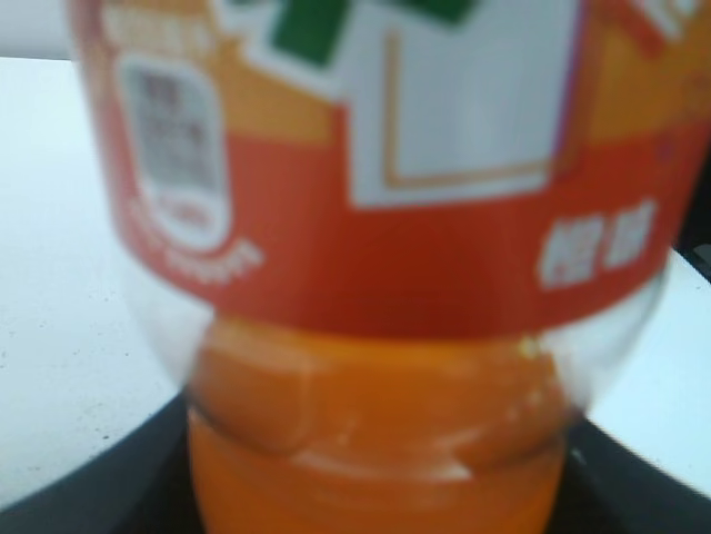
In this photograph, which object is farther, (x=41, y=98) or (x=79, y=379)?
(x=41, y=98)

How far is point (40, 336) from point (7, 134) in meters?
0.197

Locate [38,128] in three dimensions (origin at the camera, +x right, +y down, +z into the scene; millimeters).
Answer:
(-191, -72, 332)

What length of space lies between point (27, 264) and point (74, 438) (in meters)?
0.097

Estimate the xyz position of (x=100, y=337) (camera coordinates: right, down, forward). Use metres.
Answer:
(-0.086, 0.030, 0.185)

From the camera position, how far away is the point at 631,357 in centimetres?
19.4

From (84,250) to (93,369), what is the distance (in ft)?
0.240

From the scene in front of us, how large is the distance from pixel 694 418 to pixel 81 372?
7.53 inches

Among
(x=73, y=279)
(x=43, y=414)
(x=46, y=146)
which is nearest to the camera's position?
(x=43, y=414)

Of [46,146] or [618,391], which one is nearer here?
[618,391]

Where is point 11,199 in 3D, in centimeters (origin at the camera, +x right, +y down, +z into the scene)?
(-16.2, -2.3, 26.0)

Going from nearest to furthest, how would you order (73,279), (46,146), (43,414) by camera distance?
(43,414) → (73,279) → (46,146)

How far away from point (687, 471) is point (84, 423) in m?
0.170

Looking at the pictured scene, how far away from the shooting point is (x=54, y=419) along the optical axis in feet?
0.511

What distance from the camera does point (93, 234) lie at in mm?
239

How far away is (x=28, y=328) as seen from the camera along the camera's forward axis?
187mm

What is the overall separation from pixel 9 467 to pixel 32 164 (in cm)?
19.9

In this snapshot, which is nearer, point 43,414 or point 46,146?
point 43,414

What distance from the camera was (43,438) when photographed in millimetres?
150

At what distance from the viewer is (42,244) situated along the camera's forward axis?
230 millimetres

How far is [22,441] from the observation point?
149 millimetres

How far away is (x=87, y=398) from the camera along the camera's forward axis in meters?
0.163

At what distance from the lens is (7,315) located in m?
0.192
